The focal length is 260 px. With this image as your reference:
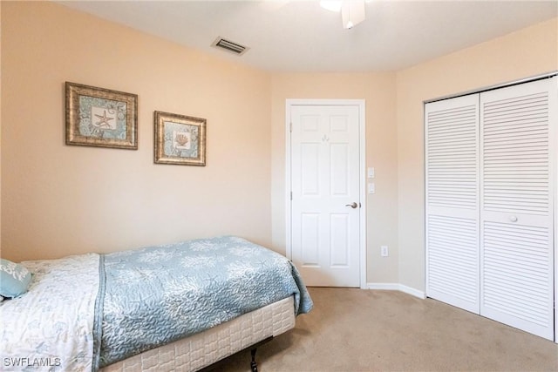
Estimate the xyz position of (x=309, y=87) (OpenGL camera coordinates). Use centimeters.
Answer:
(33, 109, -285)

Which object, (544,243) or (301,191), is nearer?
(544,243)

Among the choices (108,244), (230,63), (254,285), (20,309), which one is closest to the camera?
(20,309)

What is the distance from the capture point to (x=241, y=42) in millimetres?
2213

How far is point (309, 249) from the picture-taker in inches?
113

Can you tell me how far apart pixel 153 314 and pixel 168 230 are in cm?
109

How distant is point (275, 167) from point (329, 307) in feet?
4.97

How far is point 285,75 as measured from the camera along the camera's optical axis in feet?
9.39

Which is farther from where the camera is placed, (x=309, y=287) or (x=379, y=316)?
(x=309, y=287)

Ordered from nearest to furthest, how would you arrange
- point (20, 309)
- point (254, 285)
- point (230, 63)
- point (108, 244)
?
point (20, 309) < point (254, 285) < point (108, 244) < point (230, 63)

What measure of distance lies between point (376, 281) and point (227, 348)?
6.42 feet

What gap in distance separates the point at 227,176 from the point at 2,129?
1559 millimetres

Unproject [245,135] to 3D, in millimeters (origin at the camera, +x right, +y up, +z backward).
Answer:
(-354, 533, -2709)

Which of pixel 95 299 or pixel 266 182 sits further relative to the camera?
pixel 266 182

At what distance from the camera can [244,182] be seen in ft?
8.86

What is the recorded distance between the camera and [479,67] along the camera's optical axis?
7.25ft

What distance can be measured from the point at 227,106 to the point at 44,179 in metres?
1.54

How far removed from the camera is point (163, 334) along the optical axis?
3.93 ft

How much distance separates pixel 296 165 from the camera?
2.88 m

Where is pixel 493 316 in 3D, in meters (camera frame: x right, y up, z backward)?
(1.81, -1.11, -2.18)

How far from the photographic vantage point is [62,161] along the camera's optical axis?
173 cm

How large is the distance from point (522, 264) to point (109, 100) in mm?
3409

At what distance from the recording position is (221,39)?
7.12 feet
